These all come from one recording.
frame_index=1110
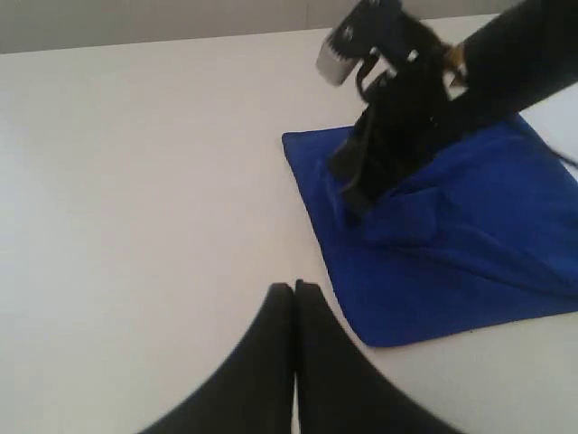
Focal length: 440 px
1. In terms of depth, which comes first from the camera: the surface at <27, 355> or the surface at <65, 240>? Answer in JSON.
{"answer": "surface at <27, 355>"}
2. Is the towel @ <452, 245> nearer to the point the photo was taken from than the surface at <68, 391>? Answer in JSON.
{"answer": false}
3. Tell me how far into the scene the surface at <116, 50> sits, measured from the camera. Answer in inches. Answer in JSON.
{"answer_in": 28}
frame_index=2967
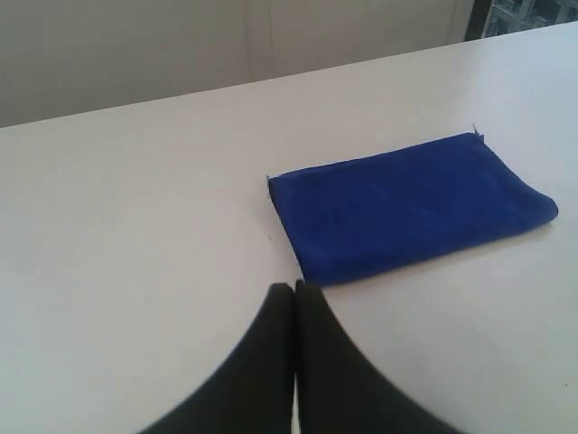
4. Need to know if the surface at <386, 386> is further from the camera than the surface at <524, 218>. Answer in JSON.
{"answer": false}
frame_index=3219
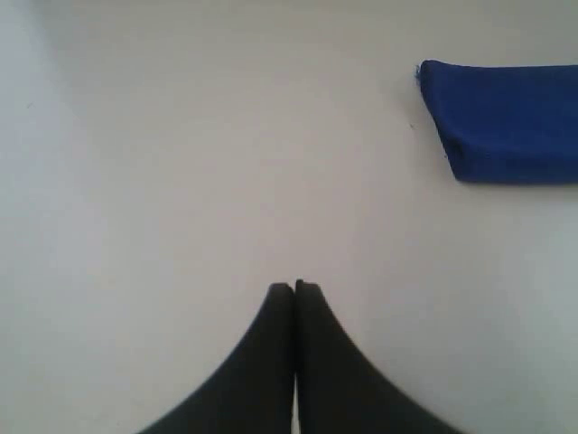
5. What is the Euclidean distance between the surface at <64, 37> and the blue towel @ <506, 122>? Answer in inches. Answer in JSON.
{"answer_in": 20}
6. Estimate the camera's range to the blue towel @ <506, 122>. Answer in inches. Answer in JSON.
{"answer_in": 15}
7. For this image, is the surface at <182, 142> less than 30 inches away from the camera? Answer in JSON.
{"answer": true}
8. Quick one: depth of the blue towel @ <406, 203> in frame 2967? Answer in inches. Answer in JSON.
{"answer_in": 20}
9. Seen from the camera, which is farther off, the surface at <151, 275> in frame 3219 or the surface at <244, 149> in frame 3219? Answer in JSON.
{"answer": "surface at <244, 149> in frame 3219"}
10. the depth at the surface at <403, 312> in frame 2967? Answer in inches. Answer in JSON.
{"answer_in": 16}
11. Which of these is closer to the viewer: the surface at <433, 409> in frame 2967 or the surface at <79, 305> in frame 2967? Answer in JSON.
{"answer": "surface at <433, 409> in frame 2967"}
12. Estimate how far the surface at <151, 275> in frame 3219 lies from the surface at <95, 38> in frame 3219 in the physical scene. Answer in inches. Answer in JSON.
{"answer_in": 15}
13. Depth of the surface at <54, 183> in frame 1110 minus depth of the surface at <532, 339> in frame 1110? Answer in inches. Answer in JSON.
{"answer_in": 5}
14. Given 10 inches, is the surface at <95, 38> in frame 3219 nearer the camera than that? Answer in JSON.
{"answer": false}
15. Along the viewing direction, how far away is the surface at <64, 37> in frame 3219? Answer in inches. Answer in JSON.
{"answer_in": 21}
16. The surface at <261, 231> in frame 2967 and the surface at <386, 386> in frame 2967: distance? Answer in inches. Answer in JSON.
{"answer_in": 17}
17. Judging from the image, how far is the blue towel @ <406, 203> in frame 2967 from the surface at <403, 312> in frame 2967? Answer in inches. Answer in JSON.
{"answer_in": 5}
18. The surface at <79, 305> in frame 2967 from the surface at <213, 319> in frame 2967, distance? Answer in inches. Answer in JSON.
{"answer_in": 5}
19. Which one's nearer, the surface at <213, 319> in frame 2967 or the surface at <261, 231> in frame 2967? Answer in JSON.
{"answer": "surface at <213, 319> in frame 2967"}
